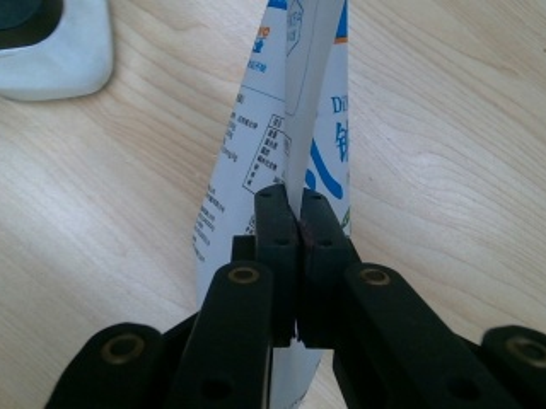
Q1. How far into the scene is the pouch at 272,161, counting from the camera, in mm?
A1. 127 millimeters

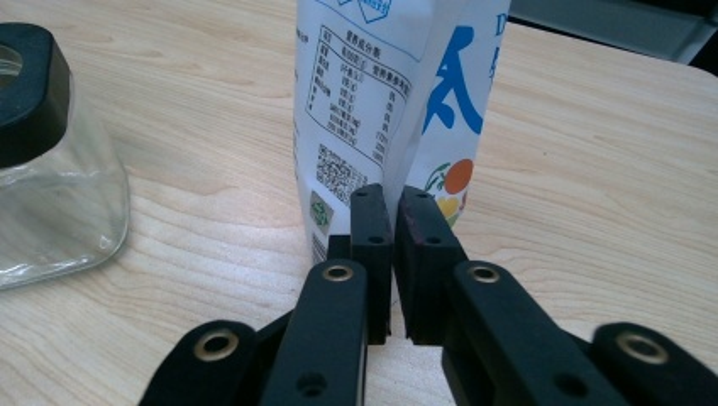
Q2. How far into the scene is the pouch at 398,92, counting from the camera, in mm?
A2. 93 millimeters

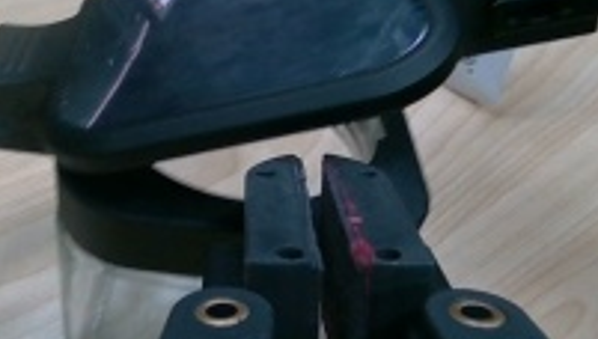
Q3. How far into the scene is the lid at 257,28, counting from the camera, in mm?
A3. 121 millimeters

